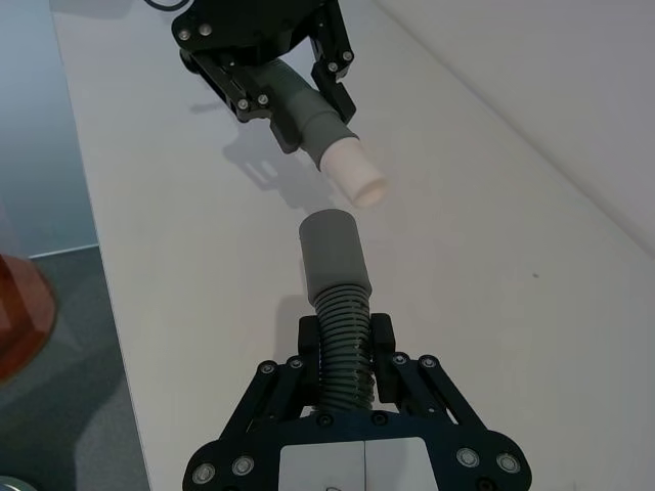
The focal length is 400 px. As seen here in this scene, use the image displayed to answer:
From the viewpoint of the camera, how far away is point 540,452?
0.242 m

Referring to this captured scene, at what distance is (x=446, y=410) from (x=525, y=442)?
0.163 metres

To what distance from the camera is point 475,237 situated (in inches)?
12.90

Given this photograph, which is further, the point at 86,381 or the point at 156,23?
the point at 86,381

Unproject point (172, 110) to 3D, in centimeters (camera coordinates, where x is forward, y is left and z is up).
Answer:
(37.4, 14.2, 12.6)

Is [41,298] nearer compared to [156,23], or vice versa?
[156,23]

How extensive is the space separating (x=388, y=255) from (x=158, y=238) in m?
0.174

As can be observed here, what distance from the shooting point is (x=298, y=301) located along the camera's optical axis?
27.5cm

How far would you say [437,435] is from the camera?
0.105 meters

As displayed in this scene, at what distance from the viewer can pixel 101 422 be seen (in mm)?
1040

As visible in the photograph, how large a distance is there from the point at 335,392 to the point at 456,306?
175 millimetres

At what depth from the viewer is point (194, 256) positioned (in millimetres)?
290

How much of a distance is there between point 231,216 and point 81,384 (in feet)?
3.477

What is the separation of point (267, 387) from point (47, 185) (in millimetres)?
1230

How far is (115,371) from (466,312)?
110.8cm

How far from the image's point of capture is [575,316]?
28.8 centimetres

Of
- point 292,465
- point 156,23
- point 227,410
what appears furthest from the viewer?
point 156,23

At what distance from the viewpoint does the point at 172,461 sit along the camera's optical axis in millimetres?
209

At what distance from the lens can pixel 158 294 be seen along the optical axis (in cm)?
26.9

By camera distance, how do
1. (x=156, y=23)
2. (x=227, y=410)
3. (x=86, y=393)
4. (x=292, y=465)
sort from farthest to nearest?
1. (x=86, y=393)
2. (x=156, y=23)
3. (x=227, y=410)
4. (x=292, y=465)

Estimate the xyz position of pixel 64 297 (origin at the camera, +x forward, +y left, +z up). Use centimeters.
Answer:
(123.2, 80.2, -15.9)

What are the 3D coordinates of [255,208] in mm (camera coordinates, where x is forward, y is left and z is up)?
(321, 55, 30)

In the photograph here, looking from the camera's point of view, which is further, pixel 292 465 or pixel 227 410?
pixel 227 410
